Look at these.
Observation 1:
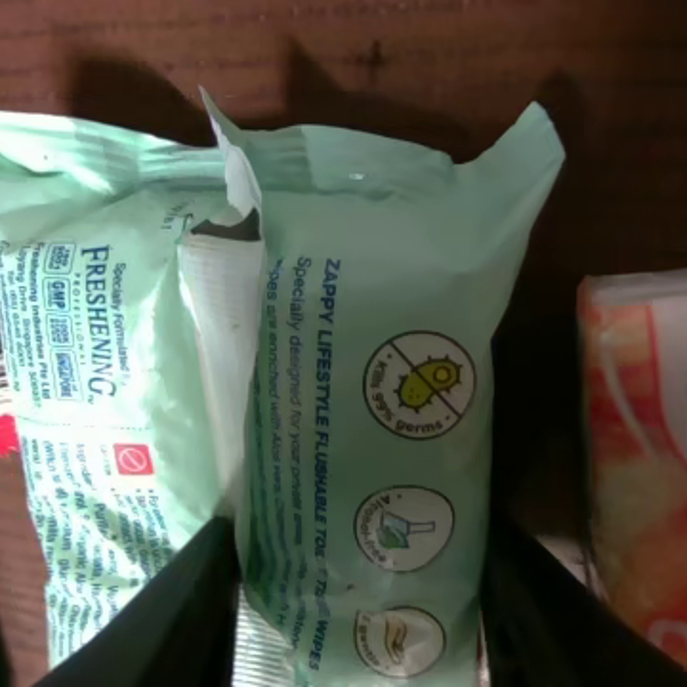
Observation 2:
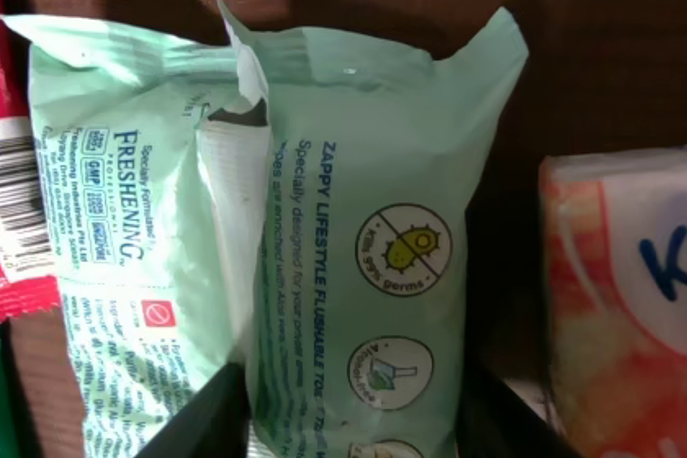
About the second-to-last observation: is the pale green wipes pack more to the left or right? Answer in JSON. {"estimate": "left"}
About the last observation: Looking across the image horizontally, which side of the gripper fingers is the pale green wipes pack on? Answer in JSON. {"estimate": "left"}
